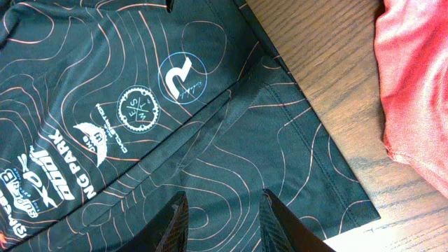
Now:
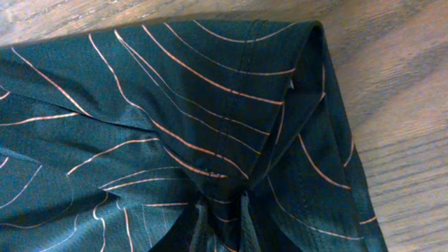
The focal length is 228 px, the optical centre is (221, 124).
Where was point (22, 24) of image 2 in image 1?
out of view
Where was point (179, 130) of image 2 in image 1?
out of view
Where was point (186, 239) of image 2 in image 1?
on the gripper
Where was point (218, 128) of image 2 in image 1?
out of view
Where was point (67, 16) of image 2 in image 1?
out of view
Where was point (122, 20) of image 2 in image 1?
out of view
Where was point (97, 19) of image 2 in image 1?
out of view
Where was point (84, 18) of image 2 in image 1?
out of view
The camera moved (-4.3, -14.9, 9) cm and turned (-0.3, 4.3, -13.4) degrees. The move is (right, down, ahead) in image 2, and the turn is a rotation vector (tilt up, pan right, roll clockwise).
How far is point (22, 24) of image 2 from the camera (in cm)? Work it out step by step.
Match in image 1: out of view, so can't triangulate
Estimated depth ~ 10.4 cm
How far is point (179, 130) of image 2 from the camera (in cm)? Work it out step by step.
Match in image 1: out of view, so can't triangulate
Estimated depth ~ 9.0 cm
